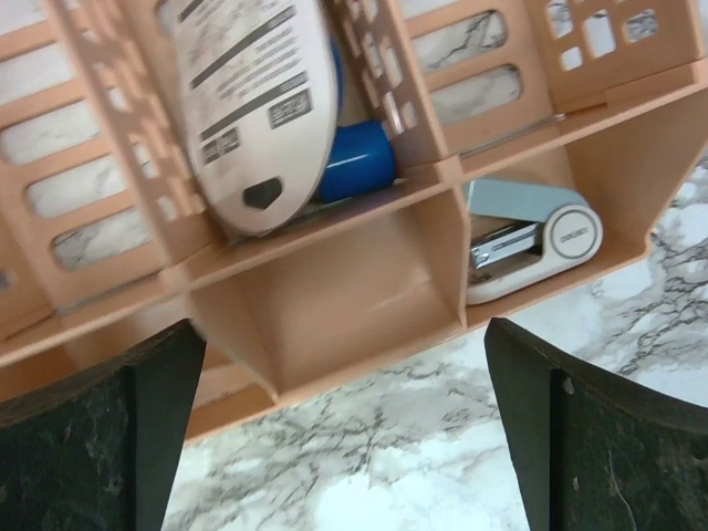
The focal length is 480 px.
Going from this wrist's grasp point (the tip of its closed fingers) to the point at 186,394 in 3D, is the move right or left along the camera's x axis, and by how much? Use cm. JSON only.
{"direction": "left", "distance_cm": 4.5}

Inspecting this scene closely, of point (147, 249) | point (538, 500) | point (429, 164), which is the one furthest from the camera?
point (147, 249)

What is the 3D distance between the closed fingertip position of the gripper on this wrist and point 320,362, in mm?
53

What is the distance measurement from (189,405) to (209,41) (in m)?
0.118

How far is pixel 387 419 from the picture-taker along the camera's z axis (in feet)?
0.782

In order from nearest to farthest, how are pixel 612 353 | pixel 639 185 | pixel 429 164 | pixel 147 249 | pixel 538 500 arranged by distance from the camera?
pixel 538 500 → pixel 429 164 → pixel 639 185 → pixel 147 249 → pixel 612 353

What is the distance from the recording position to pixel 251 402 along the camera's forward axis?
20.2cm

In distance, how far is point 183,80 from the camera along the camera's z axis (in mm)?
178

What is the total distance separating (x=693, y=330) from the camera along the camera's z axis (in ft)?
0.816

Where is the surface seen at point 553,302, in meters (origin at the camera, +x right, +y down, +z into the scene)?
(0.099, 0.018, 0.236)

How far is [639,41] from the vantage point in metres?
0.150

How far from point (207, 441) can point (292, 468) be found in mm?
44

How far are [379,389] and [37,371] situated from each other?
14.7cm

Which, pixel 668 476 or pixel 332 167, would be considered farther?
pixel 332 167

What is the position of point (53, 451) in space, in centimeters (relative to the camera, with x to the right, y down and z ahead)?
(-4.9, 3.0, 7.8)

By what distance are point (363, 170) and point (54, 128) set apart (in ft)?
0.428

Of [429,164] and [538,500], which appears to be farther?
[429,164]

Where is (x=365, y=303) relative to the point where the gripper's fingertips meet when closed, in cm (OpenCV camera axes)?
(0.7, -0.4, 4.9)

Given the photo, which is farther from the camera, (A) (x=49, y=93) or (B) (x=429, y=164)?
(A) (x=49, y=93)

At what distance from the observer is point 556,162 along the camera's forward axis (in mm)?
214

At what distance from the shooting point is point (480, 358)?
238 millimetres

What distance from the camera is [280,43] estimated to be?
0.142 meters

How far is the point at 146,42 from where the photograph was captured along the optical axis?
189 mm

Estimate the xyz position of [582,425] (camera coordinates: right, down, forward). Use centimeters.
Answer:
(4.1, 2.8, 8.4)

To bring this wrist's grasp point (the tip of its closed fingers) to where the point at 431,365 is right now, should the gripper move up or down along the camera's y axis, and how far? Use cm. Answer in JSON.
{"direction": "down", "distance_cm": 3.0}

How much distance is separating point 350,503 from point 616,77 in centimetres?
22.5

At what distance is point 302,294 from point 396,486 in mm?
121
